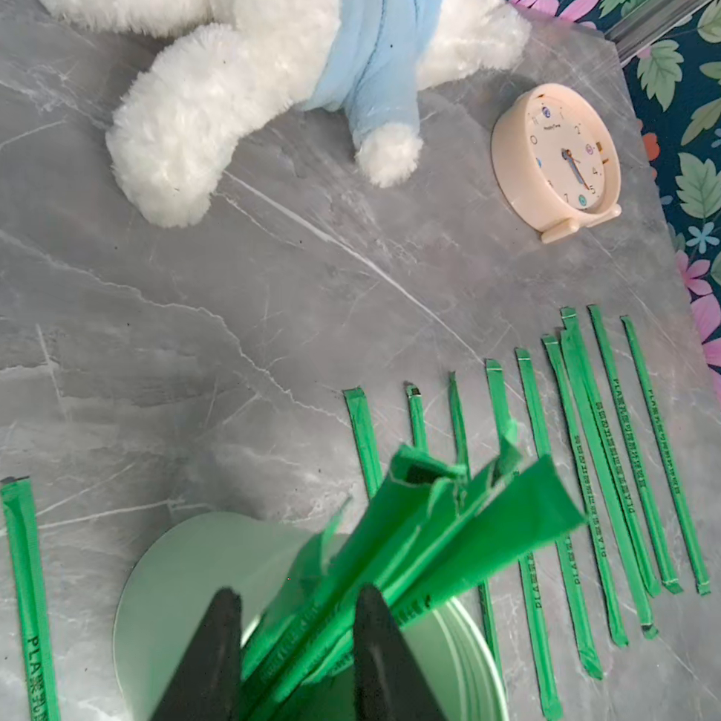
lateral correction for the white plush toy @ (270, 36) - left
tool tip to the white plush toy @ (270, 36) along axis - 0.245 m
